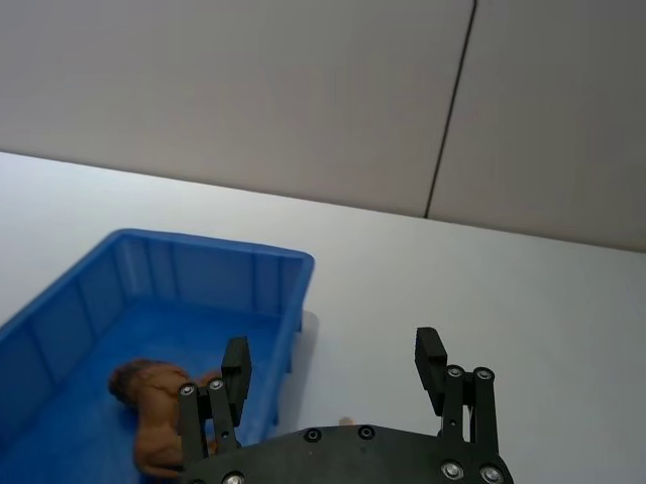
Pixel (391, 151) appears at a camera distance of 53.2cm.
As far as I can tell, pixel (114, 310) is 34.4cm from the camera.
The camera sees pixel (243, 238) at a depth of 48.5cm.
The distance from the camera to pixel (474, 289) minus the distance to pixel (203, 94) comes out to -11.6cm.
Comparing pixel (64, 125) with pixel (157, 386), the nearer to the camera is pixel (157, 386).
